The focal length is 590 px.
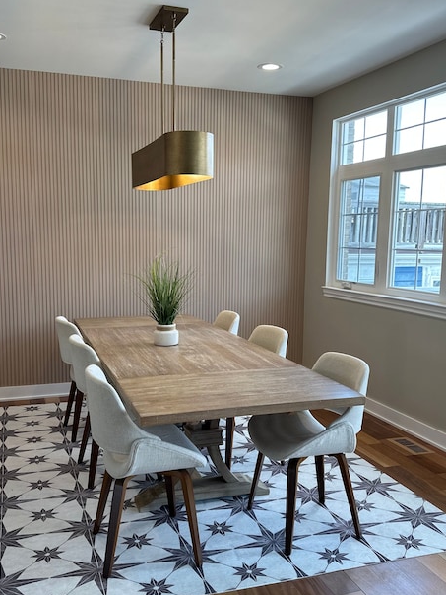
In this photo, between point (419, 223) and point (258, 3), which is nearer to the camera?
point (258, 3)

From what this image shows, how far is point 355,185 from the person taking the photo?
491cm

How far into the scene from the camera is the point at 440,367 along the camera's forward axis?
3.88 metres

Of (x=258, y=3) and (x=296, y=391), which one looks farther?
(x=258, y=3)

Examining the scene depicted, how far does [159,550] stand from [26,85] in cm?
363

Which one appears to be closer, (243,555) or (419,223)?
(243,555)

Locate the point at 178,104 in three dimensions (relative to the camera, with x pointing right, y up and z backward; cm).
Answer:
(-37, 162, -498)

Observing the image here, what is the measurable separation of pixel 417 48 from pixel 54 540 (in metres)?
3.68

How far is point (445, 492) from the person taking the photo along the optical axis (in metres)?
3.16

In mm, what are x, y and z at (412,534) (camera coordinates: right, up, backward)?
(868, -1089, -2685)

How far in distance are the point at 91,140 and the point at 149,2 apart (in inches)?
69.9

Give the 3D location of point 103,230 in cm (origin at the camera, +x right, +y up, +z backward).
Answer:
(-99, 56, -487)

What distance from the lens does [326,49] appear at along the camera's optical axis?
3971mm

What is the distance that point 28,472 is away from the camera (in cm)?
329

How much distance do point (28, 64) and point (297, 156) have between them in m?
2.40

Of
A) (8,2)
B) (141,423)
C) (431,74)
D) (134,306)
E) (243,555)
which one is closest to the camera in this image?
(141,423)

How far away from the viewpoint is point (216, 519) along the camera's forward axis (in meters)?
2.80

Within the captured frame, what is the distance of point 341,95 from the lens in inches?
195

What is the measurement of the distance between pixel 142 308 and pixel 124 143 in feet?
4.53

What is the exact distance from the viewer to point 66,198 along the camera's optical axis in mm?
4742

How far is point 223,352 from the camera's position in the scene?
3.21 metres

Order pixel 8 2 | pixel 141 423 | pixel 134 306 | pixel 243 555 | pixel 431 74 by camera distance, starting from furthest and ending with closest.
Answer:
pixel 134 306, pixel 431 74, pixel 8 2, pixel 243 555, pixel 141 423

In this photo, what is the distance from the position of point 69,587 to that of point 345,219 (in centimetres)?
373
